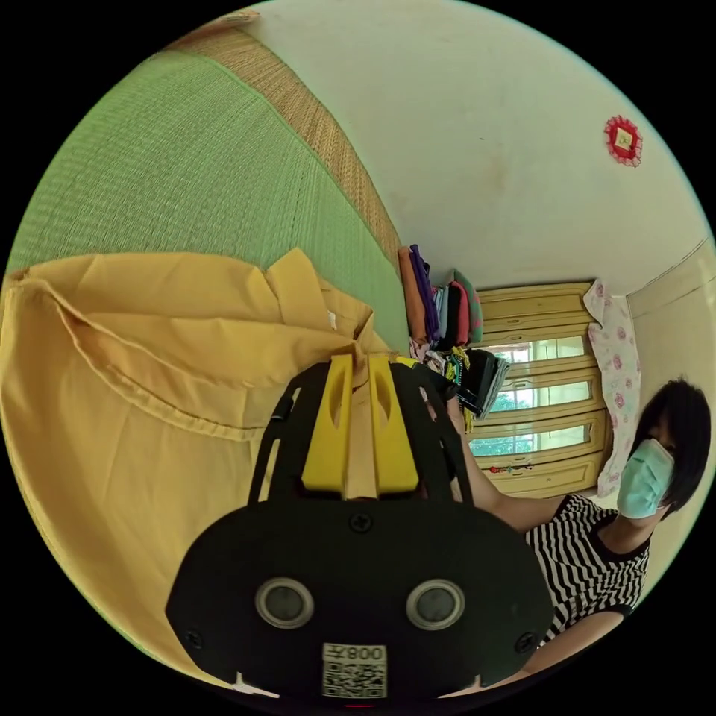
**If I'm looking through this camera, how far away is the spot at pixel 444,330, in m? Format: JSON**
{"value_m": 1.554}

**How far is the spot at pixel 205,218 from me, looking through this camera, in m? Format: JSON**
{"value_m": 0.148}

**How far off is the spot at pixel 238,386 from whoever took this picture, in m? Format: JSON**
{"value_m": 0.170}

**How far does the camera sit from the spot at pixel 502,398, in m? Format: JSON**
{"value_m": 1.912}

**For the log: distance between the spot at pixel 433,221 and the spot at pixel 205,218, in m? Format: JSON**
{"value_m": 1.256}

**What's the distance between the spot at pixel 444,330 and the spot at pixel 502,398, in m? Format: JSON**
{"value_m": 1.117}

